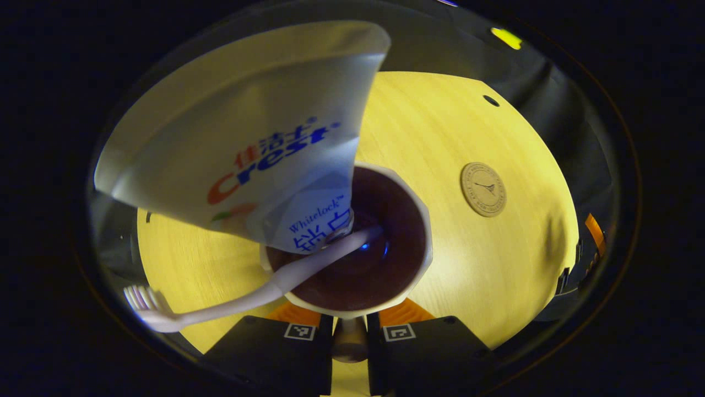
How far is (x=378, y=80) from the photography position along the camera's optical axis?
0.912ft

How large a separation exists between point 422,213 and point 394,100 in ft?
0.919

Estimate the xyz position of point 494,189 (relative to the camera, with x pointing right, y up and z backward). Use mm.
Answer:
(219, 22, -205)

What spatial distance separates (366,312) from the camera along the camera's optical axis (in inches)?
2.53

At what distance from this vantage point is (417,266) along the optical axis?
7.1 cm

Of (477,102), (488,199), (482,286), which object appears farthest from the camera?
(477,102)

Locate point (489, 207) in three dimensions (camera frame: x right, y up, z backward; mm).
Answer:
(197, -7, -196)

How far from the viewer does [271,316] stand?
0.068m

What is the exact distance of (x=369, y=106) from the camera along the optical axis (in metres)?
0.246

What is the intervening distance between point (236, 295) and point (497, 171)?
43.5cm

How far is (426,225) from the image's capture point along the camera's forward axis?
74mm

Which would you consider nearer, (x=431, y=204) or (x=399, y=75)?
(x=431, y=204)

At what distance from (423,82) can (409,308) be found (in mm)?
447

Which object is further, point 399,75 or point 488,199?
point 399,75

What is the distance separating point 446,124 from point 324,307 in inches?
12.62

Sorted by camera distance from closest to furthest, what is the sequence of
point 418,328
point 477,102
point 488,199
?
point 418,328 → point 488,199 → point 477,102

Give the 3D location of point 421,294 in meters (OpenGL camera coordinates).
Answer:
(0.079, -0.118, -0.162)

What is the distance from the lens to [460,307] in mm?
152

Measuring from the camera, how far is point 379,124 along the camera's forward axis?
23.2cm

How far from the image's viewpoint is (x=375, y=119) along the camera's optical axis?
23.6 centimetres

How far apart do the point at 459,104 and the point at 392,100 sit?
0.527ft

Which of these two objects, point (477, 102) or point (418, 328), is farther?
point (477, 102)
